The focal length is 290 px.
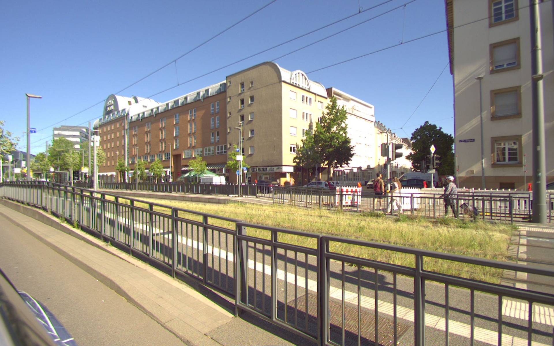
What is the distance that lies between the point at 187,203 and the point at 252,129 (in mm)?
30544

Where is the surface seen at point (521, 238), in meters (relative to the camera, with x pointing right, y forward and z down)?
(6.10, 7.06, 1.58)

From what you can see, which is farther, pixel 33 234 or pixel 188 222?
pixel 188 222

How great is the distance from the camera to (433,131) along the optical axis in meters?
52.0

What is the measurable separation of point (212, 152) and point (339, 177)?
25823mm

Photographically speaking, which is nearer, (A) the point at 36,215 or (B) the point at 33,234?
(B) the point at 33,234

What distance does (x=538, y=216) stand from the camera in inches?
435

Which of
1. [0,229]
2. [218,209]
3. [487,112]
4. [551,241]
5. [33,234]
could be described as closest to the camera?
[551,241]

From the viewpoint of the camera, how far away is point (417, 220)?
10100mm

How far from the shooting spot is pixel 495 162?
19.6 metres

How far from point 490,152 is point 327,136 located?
23.9m

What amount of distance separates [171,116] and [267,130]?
31.3 metres

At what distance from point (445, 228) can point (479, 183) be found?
15.2 meters

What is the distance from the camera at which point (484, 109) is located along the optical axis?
65.6ft

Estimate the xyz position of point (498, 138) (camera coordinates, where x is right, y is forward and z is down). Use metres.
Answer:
(15.29, 19.49, -2.18)

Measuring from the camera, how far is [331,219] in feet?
35.8

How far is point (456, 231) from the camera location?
26.1ft

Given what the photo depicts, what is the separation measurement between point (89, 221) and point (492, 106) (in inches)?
944

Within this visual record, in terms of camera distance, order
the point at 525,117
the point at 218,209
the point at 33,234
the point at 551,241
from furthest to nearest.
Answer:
1. the point at 525,117
2. the point at 218,209
3. the point at 33,234
4. the point at 551,241

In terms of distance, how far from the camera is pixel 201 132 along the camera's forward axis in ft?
190

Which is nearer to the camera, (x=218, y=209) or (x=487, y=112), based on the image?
(x=218, y=209)

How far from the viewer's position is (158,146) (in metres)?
69.9

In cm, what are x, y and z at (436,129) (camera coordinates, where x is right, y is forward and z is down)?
(3034, 5336, -773)
